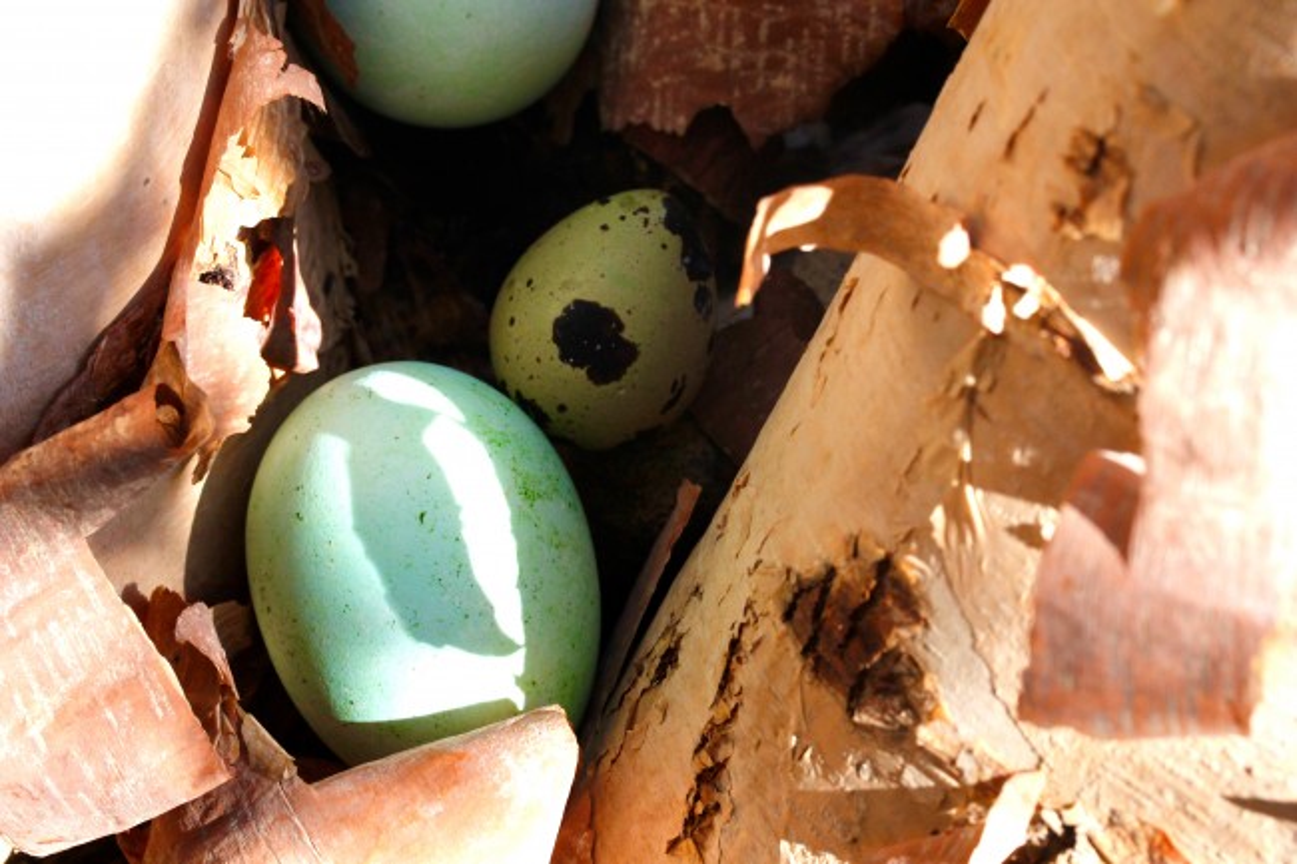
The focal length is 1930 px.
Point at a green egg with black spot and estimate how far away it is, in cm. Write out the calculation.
Position in the image: (607, 320)
Endpoints: (553, 433), (667, 194)
Size in the image = sqrt((667 - 553)^2 + (433 - 194)^2) = 265 px
Actual size ≈ 3.6 cm
Depth = focal length * actual size / size in the image = 1930 * 3.6 / 265 = 26.2 cm
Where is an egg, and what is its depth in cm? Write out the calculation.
Position in the image: (418, 561)
Endpoints: (358, 370), (469, 729)
Size in the image = sqrt((469 - 358)^2 + (729 - 370)^2) = 376 px
Actual size ≈ 4.5 cm
Depth = focal length * actual size / size in the image = 1930 * 4.5 / 376 = 23.1 cm
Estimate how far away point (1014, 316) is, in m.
0.178
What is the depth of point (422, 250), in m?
0.296
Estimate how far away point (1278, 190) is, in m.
0.159
